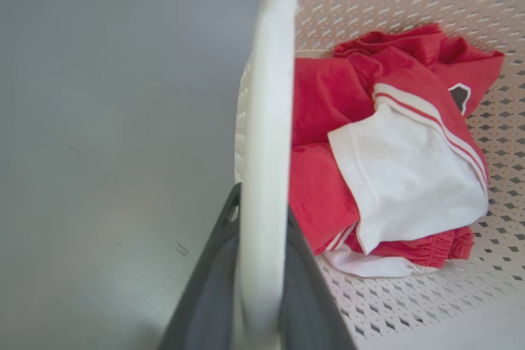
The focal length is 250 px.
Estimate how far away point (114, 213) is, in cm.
20.4
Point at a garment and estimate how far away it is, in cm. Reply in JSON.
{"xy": [399, 146], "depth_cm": 15.4}
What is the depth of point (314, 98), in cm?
15.7
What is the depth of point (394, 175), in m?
0.162
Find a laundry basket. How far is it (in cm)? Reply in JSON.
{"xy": [461, 316], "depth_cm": 15.3}
